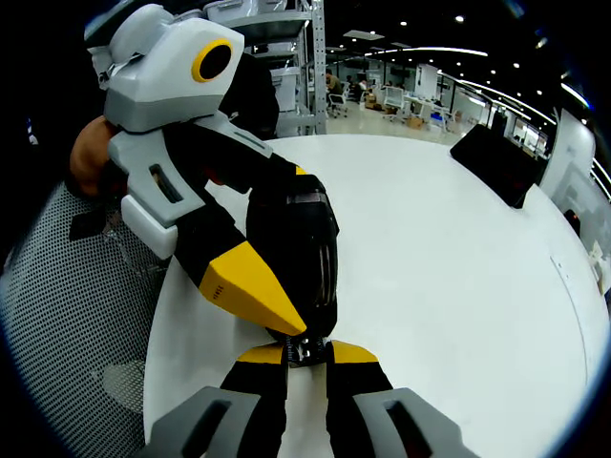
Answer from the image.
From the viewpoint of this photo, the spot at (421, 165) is 33.3 centimetres away.
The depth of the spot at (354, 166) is 31.5 centimetres.
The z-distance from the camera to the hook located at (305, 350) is 11.5 centimetres.
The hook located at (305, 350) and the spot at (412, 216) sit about 19.7 centimetres from each other.
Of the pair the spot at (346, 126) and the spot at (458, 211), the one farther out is the spot at (346, 126).
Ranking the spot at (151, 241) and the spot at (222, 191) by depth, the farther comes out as the spot at (222, 191).
